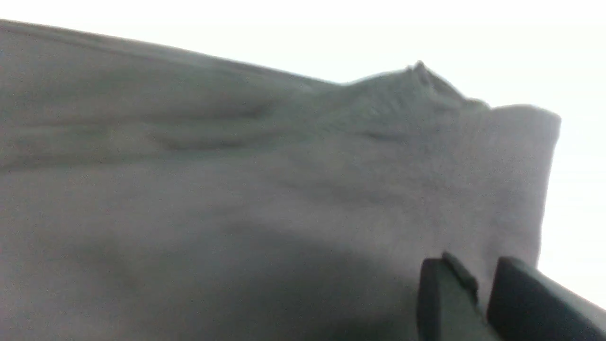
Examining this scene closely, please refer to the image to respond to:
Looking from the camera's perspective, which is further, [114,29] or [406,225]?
[114,29]

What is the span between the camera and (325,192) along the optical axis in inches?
6.80

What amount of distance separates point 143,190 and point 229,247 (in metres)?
0.045

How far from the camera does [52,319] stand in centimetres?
17.7

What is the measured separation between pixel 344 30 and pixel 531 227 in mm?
107

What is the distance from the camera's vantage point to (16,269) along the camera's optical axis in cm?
17.8

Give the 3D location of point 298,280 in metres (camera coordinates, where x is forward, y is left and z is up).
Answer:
(0.170, 0.005, -0.040)

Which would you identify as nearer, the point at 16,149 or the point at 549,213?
the point at 549,213

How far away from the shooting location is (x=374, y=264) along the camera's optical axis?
0.167 m

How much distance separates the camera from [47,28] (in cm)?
19.8

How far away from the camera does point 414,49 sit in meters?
0.175

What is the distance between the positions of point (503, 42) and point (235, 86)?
0.110m

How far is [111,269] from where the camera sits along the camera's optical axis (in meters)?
0.177

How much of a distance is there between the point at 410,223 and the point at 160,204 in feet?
0.335

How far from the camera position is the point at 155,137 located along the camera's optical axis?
0.606 ft

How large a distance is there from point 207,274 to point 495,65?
14.2cm

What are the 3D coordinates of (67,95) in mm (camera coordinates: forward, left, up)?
(192, 108, 37)

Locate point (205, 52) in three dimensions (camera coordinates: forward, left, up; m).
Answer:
(0.188, 0.046, 0.055)

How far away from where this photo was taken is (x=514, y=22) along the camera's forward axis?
0.568 feet

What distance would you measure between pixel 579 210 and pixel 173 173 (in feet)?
0.523
